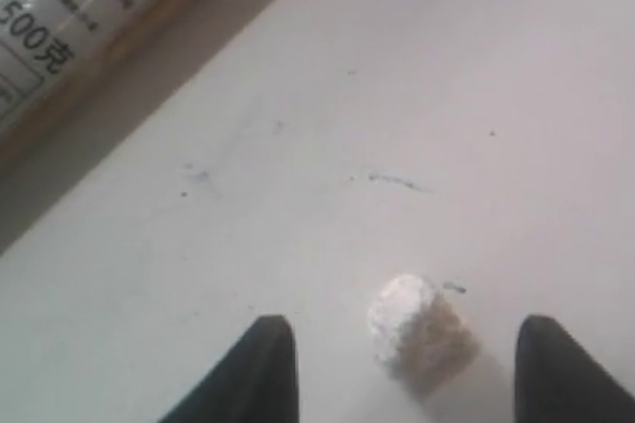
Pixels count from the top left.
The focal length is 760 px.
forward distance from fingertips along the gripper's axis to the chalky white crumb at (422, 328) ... 0.9 inches
